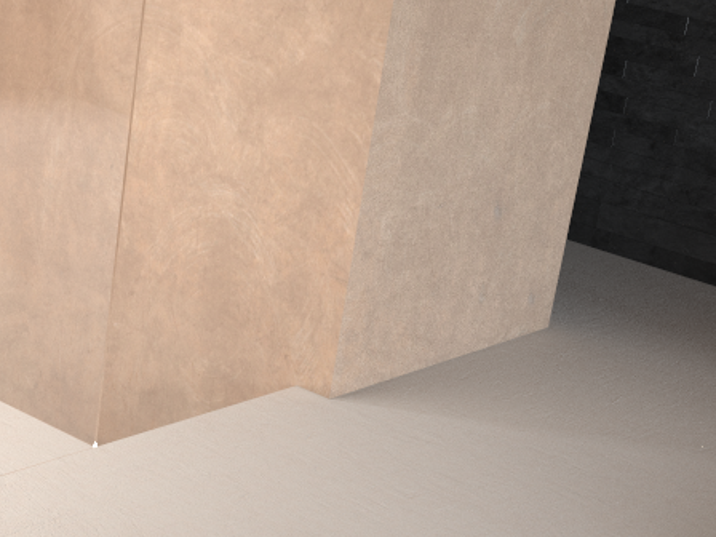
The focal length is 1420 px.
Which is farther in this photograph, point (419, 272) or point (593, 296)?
point (593, 296)

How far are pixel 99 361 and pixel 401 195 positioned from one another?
117 centimetres

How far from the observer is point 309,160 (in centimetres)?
447

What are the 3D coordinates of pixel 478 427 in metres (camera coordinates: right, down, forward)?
(0.38, 0.51, 4.50)

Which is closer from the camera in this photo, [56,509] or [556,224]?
[56,509]

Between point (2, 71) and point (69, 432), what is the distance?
3.35ft

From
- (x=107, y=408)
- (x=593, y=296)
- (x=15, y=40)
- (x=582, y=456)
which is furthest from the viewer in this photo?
(x=593, y=296)

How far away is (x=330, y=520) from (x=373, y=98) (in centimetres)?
131

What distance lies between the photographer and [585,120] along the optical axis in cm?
540

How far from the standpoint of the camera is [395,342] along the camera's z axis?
4.77 meters

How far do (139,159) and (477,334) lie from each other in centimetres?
135

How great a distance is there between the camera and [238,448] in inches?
160

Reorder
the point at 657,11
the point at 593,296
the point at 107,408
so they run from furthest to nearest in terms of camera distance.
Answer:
1. the point at 657,11
2. the point at 593,296
3. the point at 107,408

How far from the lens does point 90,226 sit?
369cm

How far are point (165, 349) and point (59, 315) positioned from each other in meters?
1.27

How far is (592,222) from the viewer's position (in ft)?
23.3

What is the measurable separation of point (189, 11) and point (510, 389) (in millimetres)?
1652

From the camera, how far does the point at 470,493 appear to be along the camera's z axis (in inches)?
158

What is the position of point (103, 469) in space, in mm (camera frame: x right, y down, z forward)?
(-669, 531, 3822)

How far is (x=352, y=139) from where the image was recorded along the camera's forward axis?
436 cm

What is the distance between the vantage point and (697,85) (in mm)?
6665

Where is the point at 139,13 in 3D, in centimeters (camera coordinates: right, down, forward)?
(-53, -63, 362)

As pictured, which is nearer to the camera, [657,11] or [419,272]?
[419,272]
